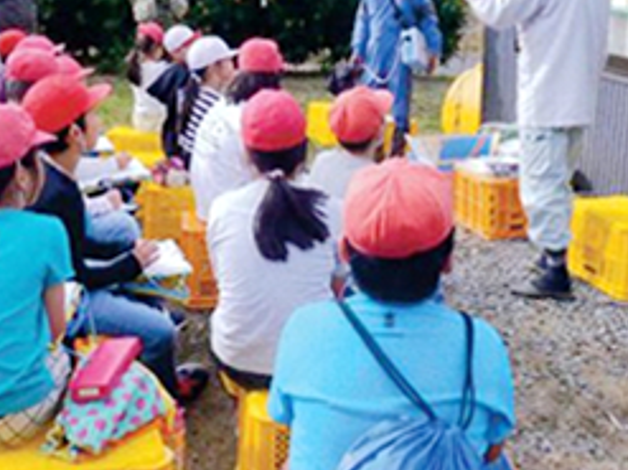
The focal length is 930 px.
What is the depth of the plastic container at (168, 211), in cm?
464.1
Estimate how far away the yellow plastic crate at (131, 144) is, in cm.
555.9
